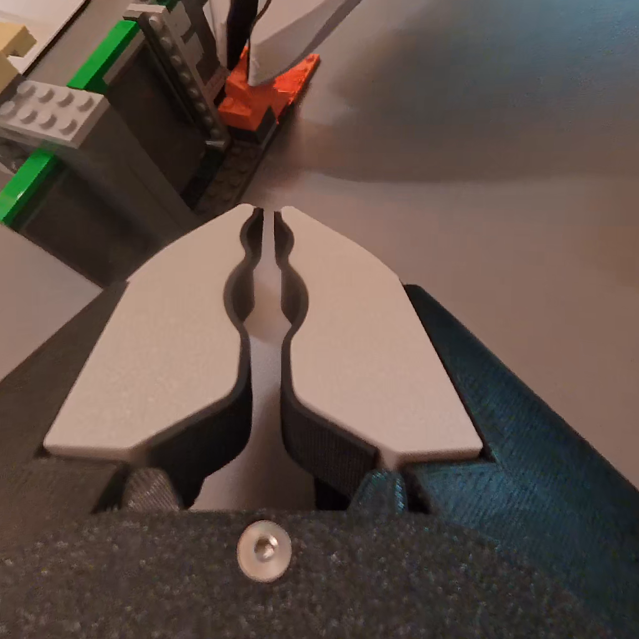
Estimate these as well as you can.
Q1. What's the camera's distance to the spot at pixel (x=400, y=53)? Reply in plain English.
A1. That's 20.3 cm.

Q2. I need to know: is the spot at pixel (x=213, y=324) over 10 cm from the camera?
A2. No.

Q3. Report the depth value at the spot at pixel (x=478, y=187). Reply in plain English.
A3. Maybe 17.4 cm.

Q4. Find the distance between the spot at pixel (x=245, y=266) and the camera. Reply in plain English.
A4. 9.7 cm, roughly.

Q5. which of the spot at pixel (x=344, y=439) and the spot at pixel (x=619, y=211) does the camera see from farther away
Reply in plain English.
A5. The spot at pixel (x=619, y=211) is the farther one.

